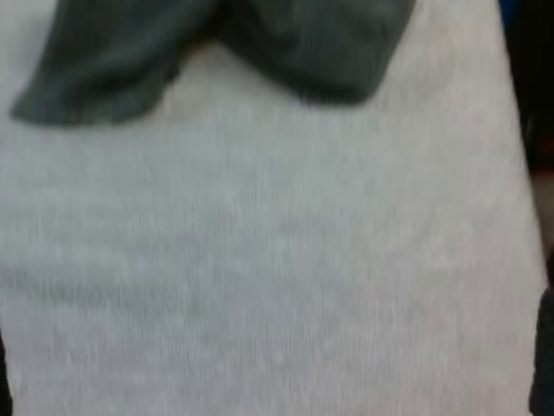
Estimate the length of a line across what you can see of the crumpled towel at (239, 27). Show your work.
Physical span: about 25.4 cm
Opposite edges: (51, 30), (405, 25)
Span in the image = sqrt((405 - 51)^2 + (30 - 25)^2) = 354 px
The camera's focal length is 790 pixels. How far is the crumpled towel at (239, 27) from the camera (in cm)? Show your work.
Distance = focal length * physical span / span in the image = 790 * 25.4 / 354 = 56.7 cm
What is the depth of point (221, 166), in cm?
53.0
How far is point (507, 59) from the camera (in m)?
0.576
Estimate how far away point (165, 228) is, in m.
0.505
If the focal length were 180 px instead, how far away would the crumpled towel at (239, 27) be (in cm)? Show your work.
Distance = focal length * physical span / span in the image = 180 * 25.4 / 354 = 12.9 cm
